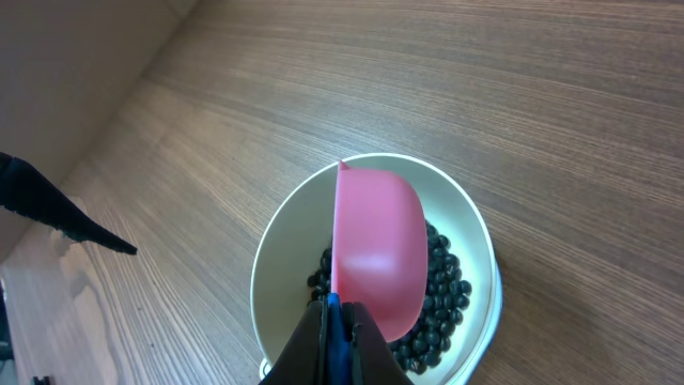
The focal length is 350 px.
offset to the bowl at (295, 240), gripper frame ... 3.7 cm to the left, 8.6 cm down, 17.5 cm forward
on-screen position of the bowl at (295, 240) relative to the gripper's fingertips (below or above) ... above
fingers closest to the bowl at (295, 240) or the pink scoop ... the pink scoop
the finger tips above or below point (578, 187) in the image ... below
